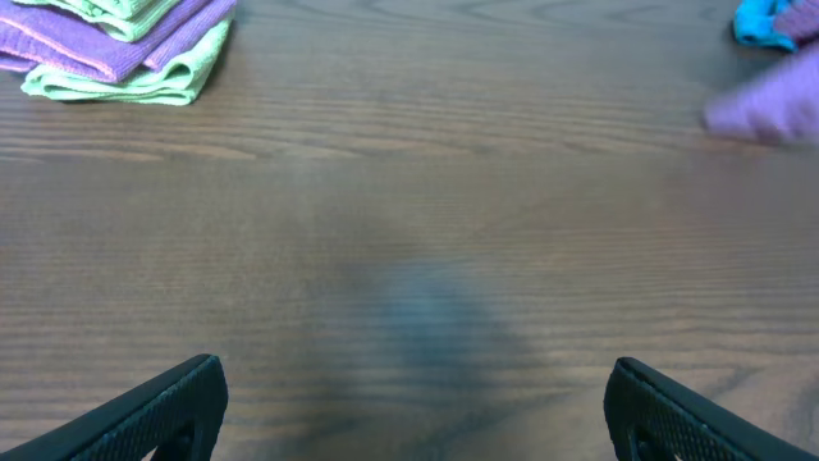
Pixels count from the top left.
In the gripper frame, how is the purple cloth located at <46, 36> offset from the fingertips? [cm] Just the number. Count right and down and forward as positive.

[-25.0, -6.8, 23.9]

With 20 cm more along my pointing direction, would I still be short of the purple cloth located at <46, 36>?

Yes.

